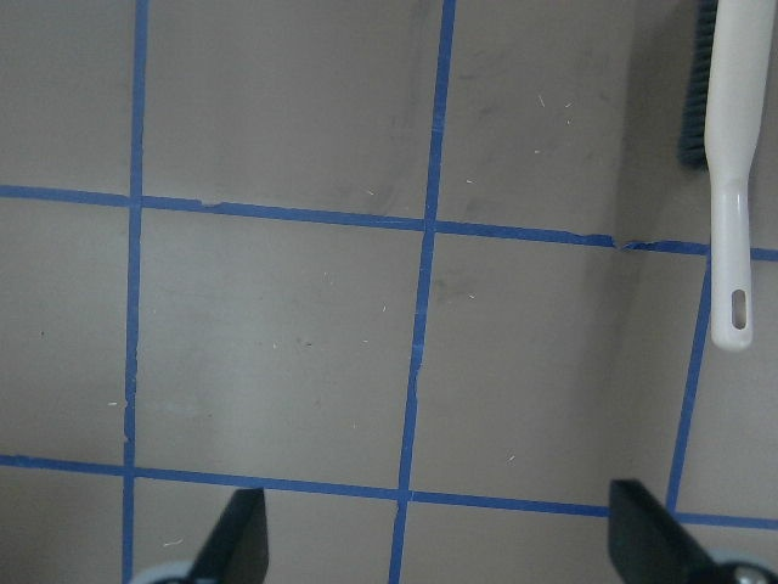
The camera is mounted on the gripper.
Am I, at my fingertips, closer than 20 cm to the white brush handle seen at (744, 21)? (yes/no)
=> No.
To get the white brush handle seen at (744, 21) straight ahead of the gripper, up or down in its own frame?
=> Up.
